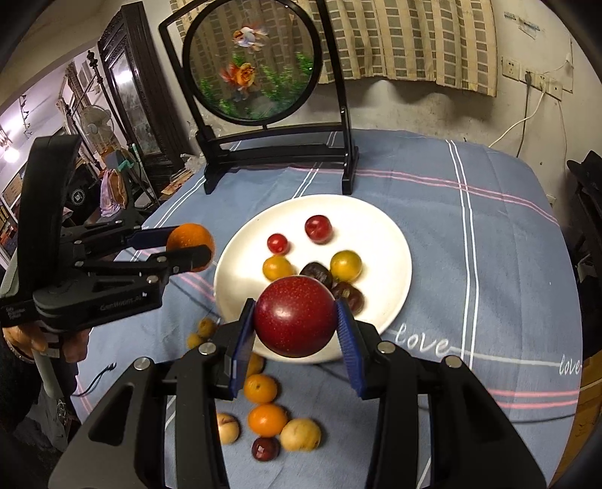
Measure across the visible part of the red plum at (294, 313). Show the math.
Physical size: about 4.0 cm
Edge pixels: (289, 276), (301, 357)
Size in pixels = sqrt((301 - 289)^2 + (357 - 276)^2) = 82 px
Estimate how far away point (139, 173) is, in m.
1.624
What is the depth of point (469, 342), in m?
0.189
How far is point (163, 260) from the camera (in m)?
0.138
